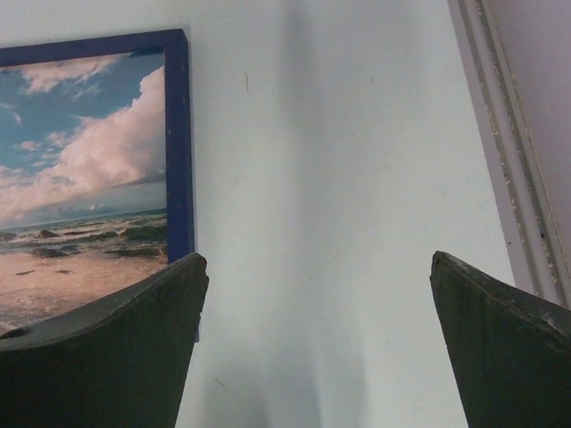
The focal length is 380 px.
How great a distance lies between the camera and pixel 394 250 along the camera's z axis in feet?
1.184

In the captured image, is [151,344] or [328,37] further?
[328,37]

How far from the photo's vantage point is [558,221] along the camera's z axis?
37.9 centimetres

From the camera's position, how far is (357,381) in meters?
0.332

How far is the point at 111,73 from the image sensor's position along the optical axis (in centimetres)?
43.8

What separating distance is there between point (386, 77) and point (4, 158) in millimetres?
411

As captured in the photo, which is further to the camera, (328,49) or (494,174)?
(328,49)

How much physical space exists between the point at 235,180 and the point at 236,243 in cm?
6.6

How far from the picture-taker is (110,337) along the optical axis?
8.4 centimetres

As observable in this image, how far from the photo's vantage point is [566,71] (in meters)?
0.342

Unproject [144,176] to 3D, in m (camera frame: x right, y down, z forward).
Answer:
(-0.140, -0.038, 0.398)

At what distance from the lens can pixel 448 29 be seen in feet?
1.393

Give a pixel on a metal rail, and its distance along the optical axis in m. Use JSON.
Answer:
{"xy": [508, 169], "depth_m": 0.396}

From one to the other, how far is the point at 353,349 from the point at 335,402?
4.7cm

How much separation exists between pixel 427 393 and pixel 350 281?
0.118 meters

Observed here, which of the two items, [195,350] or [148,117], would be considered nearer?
[195,350]

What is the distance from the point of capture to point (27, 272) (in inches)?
14.96

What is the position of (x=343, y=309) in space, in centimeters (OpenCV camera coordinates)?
(5.4, 8.8, 35.0)
